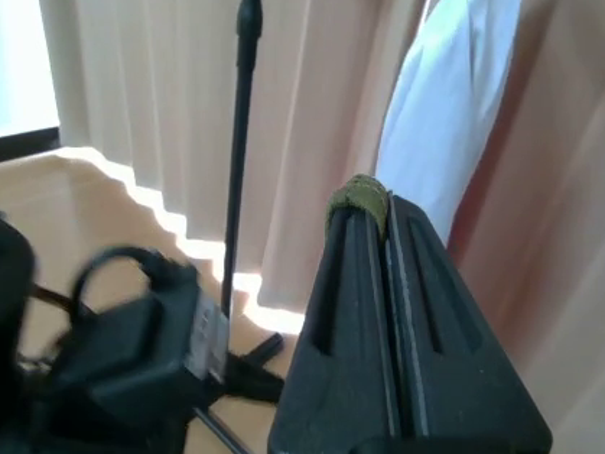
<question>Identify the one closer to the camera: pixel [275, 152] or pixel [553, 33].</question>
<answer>pixel [553, 33]</answer>
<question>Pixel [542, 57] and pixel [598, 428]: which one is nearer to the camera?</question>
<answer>pixel [542, 57]</answer>
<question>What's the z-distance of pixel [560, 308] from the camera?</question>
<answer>0.728 metres</answer>
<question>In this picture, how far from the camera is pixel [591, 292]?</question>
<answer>0.684 metres</answer>
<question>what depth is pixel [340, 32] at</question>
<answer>0.742 metres</answer>
